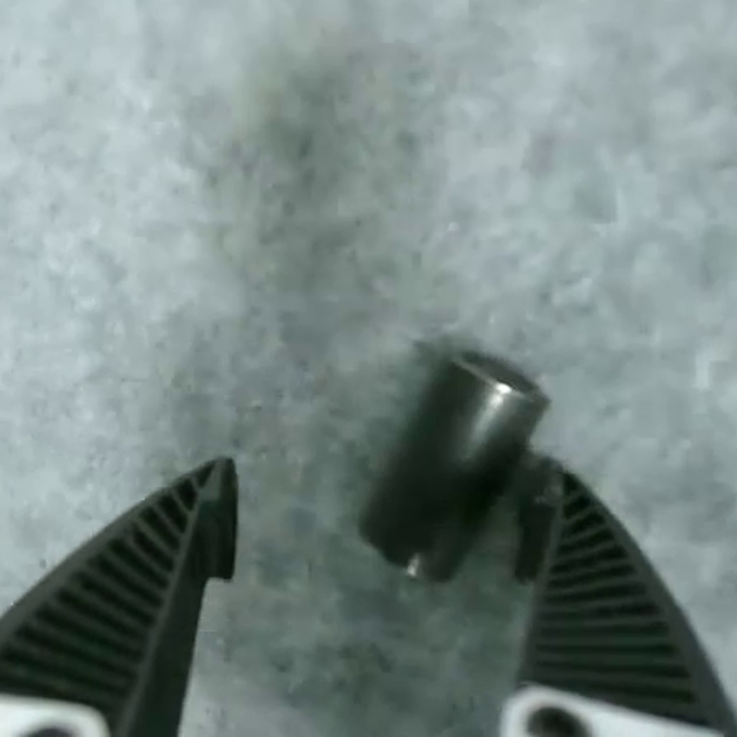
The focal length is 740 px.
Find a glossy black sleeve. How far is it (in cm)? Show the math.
Position in the image: (458, 458)
Edges: (400, 565), (507, 363)
Apparent size = √((507 − 400)² + (565 − 363)²) = 229 px
True size ≈ 3.6 cm
Distance from the camera = focal length × true size ÷ apparent size = 740 × 3.6 ÷ 229 = 11.6 cm
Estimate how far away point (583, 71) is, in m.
0.114
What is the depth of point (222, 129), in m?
0.155
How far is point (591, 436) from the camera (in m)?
0.109
